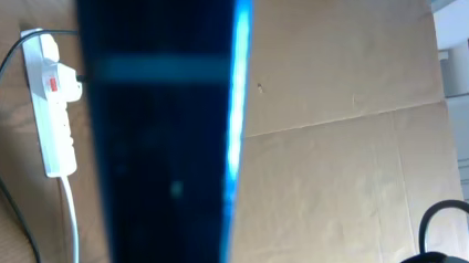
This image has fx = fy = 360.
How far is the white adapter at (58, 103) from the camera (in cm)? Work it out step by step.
Physical size ≈ 19.9 cm
Edge pixels: (46, 34), (71, 174)
Size in the image = √((71 − 46)² + (174 − 34)²) = 142 px
Depth = focal length × physical size / size in the image = 360 × 19.9 / 142 = 50.5 cm
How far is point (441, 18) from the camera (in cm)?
187.2
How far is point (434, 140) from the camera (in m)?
0.803
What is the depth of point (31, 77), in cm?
48.0
